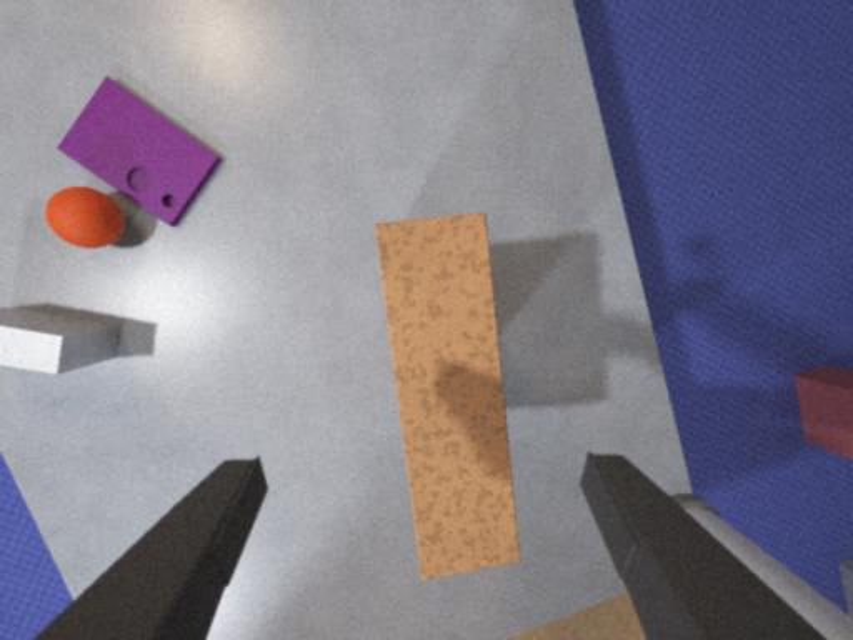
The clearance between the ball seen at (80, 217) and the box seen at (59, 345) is 7.6 centimeters.
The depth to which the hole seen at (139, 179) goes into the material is 0.4 centimeters.
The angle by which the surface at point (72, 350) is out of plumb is 0 degrees.
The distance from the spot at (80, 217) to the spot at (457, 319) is 37.2 centimeters.
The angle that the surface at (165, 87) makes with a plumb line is 90 degrees.
